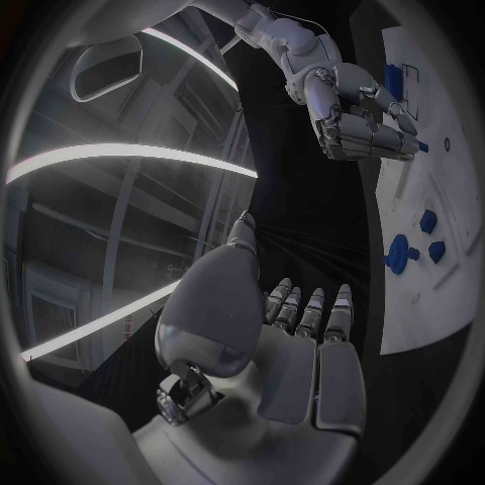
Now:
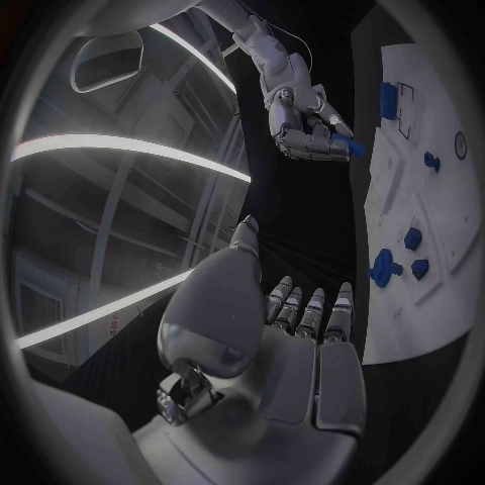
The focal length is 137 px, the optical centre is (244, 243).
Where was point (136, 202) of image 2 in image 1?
[144, 206]
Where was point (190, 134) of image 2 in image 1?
[193, 135]
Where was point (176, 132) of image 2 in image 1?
[179, 134]
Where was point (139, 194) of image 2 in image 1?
[147, 198]
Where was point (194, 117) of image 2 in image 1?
[196, 118]
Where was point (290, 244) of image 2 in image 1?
[300, 236]
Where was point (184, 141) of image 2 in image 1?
[188, 142]
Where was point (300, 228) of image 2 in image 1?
[310, 220]
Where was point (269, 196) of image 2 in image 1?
[276, 190]
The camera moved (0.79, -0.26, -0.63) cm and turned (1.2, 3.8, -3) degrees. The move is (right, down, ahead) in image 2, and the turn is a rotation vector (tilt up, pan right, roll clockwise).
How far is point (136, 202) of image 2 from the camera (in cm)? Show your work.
In image 1: (144, 206)
Lens distortion: too large to triangulate
Estimated depth ~ 182.6 cm
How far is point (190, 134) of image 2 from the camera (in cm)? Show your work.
In image 1: (193, 135)
Lens distortion: too large to triangulate
Estimated depth ~ 240.8 cm
